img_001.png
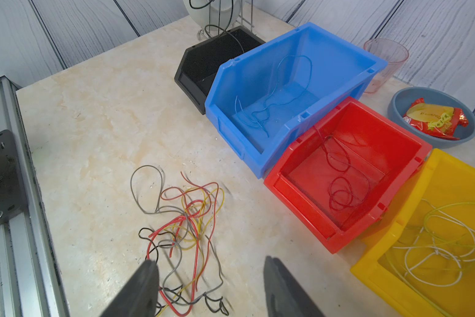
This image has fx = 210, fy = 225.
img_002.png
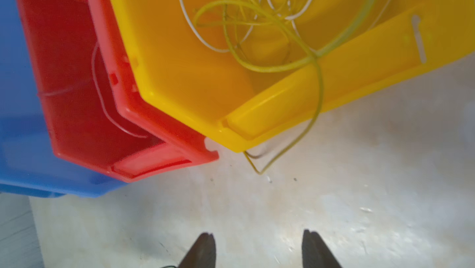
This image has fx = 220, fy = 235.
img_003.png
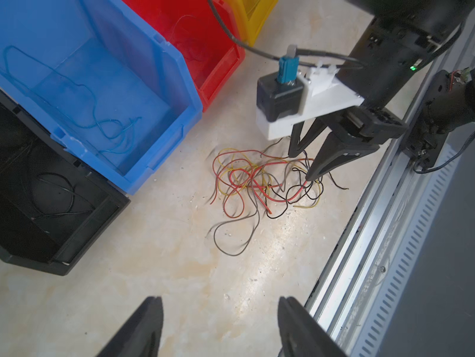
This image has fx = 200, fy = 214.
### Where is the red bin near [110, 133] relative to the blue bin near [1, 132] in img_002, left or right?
right

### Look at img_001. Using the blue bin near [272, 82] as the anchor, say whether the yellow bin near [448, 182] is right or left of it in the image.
right

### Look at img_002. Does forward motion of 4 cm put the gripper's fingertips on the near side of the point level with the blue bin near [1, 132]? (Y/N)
Y

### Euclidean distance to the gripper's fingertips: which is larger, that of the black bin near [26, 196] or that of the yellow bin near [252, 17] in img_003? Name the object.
the yellow bin

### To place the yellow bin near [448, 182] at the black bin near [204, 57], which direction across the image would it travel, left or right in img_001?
left

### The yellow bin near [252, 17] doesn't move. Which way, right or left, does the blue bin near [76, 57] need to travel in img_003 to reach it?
right

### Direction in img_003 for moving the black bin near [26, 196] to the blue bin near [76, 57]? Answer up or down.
up

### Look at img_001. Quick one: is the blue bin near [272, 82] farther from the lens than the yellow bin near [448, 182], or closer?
farther

